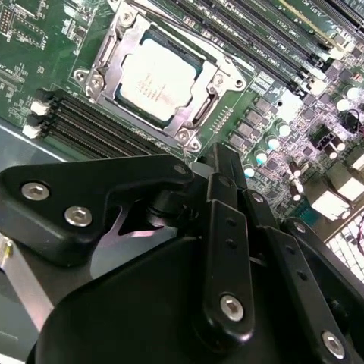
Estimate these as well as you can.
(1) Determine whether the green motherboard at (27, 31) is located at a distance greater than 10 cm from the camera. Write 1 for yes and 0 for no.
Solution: 1
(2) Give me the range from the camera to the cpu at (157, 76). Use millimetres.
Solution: 200
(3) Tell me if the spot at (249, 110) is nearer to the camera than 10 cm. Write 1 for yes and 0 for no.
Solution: 0
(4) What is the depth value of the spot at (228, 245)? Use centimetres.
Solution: 8.3
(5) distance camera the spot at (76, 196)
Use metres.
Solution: 0.080
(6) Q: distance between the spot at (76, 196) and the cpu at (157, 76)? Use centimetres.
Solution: 14.1
